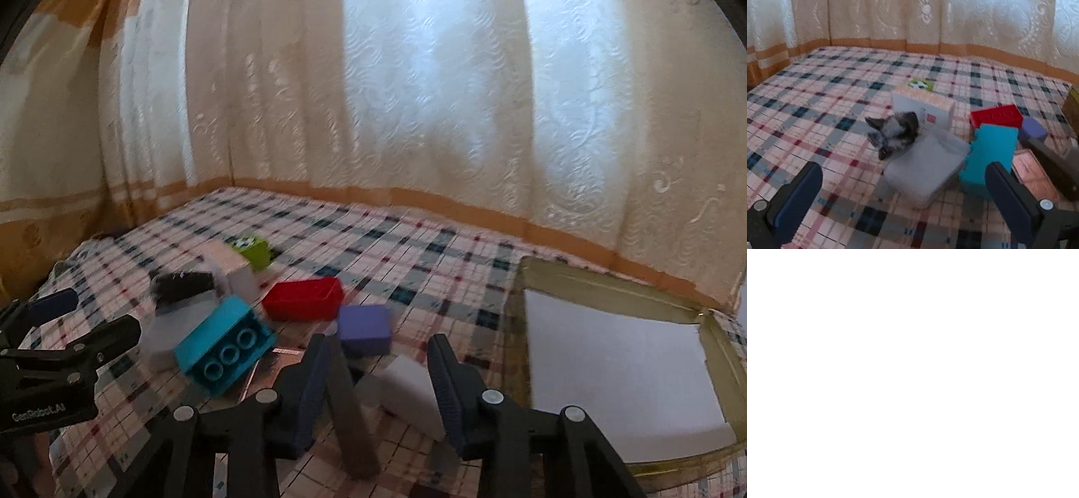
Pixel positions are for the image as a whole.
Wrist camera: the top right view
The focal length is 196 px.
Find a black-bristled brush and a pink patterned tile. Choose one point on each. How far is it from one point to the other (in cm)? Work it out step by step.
Black-bristled brush: pixel (894, 132), depth ~ 16.9 cm
Pink patterned tile: pixel (1033, 174), depth ~ 15.8 cm
Difference across the image ~ 14.7 cm
Depth difference = 16.9 - 15.8 = 1.1 cm
Total distance = sqrt(difference across the image**2 + depth difference**2) = sqrt(14.7**2 + 1.1**2) = 14.7 cm
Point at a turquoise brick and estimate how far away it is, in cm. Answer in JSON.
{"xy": [990, 153], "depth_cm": 15.5}
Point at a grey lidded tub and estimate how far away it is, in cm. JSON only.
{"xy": [928, 169], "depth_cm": 16.7}
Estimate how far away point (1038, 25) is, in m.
0.34
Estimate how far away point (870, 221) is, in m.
0.14
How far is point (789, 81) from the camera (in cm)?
35.3
